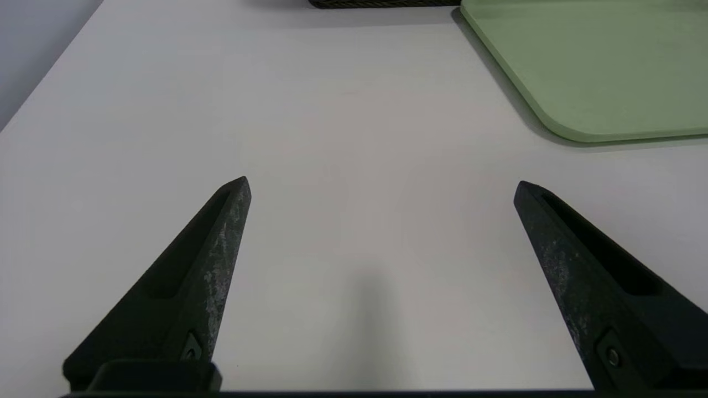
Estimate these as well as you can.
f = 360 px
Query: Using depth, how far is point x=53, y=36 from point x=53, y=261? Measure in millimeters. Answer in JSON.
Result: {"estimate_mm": 287}
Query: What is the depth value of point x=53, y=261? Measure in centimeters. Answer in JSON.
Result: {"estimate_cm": 20.3}
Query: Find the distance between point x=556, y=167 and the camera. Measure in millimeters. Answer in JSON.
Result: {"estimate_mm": 260}
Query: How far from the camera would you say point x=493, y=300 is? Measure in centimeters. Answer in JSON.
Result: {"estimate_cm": 19.3}
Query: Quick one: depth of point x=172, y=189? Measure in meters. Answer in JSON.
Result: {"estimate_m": 0.239}
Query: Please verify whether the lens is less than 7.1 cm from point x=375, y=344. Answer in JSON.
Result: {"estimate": false}
